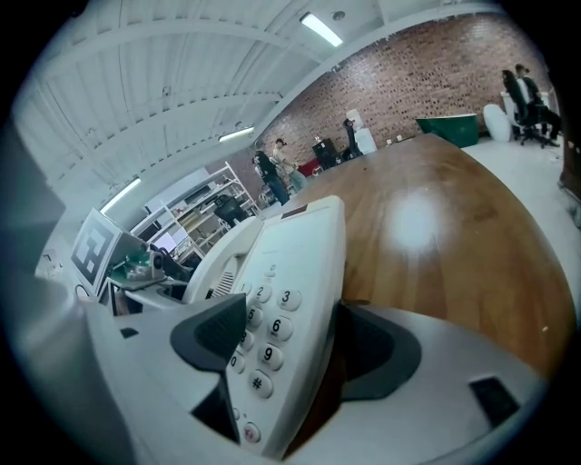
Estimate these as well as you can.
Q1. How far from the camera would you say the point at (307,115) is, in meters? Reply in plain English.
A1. The point at (307,115) appears at a camera distance of 2.861 meters.

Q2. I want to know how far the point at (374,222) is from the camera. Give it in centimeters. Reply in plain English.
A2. Looking through the camera, the point at (374,222) is about 18.4 centimeters away.

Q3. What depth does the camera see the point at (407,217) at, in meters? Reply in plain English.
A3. Measured from the camera, the point at (407,217) is 0.150 meters away.

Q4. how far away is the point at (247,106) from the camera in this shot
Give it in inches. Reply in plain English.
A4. The point at (247,106) is at a depth of 103.8 inches.

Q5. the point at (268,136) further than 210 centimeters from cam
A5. yep

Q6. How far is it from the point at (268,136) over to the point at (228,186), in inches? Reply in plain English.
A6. In the real scene, the point at (268,136) and the point at (228,186) are separated by 84.1 inches, point to point.

